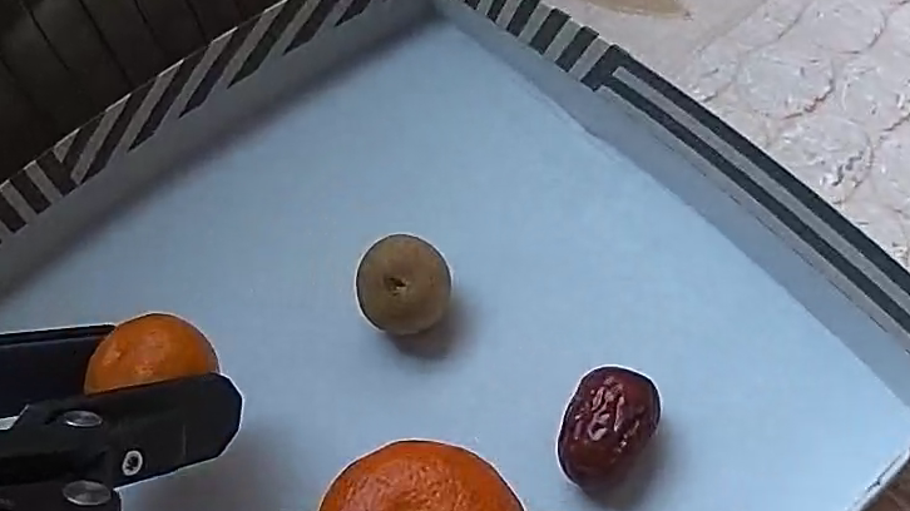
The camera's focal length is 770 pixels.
Prompt: With the gripper at the image centre, which of its sides is less likely to bump the dark red date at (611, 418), right or left?
Response: left

Prompt: Gust hitting the dark red date on its outward-facing side: would it move right or left in the photo?
Response: left

